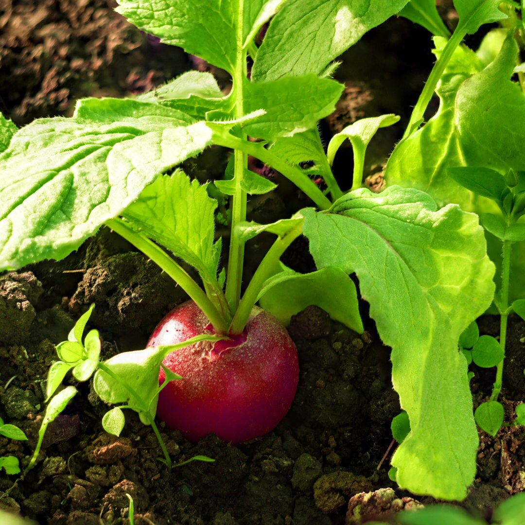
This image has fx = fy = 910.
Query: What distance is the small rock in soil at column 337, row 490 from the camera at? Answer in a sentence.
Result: The distance from the camera to the small rock in soil at column 337, row 490 is 203 mm.
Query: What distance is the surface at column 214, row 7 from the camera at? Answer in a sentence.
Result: The distance from the camera to the surface at column 214, row 7 is 202 mm.
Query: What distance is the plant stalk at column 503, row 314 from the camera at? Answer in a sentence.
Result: The distance from the camera to the plant stalk at column 503, row 314 is 217 mm.
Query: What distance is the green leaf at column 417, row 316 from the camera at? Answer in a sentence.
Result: The distance from the camera to the green leaf at column 417, row 316 is 186 mm.
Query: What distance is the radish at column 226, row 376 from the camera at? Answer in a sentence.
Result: The distance from the camera to the radish at column 226, row 376 is 209 mm.
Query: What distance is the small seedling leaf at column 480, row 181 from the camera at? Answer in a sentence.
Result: The distance from the camera to the small seedling leaf at column 480, row 181 is 210 mm.
